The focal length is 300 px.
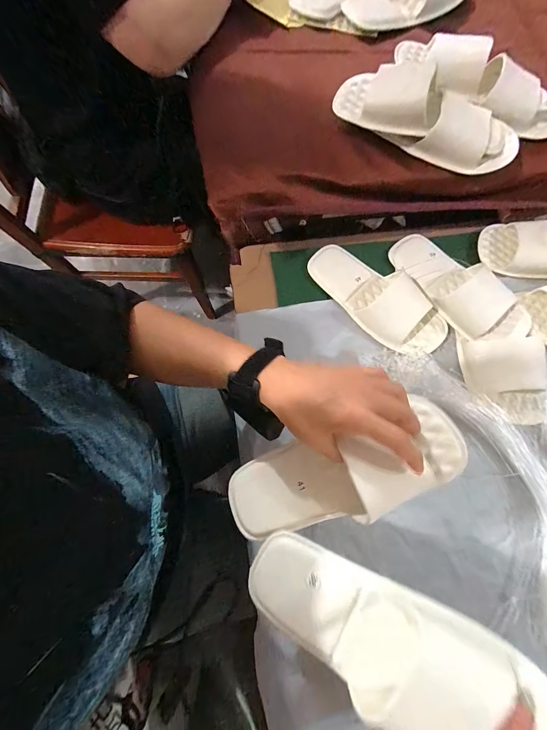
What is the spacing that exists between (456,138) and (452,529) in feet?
1.65

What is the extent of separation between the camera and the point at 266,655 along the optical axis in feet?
1.15

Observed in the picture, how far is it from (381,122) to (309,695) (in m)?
0.71

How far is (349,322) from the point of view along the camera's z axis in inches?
18.08

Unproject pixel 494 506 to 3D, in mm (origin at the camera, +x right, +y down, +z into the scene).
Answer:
(292, 187, 398)

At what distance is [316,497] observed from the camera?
0.32 meters

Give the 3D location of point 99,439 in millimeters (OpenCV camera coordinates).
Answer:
(-141, 61, 244)

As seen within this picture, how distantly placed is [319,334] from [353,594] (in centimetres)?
32.0

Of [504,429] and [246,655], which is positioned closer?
[504,429]

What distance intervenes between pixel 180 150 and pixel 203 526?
2.313 feet

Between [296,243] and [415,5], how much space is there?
0.45 meters

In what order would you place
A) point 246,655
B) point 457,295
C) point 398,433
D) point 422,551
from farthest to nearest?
point 246,655, point 457,295, point 422,551, point 398,433

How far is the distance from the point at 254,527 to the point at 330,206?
17.02 inches

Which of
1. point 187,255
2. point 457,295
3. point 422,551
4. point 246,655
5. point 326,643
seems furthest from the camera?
point 187,255

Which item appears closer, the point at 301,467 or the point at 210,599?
the point at 301,467

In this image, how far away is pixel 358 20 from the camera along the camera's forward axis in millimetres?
500

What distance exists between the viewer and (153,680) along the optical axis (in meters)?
0.52

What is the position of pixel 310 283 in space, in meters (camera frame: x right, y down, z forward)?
(0.060, -0.132, 0.485)

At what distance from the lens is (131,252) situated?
79.9 cm

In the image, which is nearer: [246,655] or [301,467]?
[301,467]

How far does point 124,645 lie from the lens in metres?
0.23

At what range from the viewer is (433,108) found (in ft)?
1.41

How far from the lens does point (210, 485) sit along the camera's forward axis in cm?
57.1
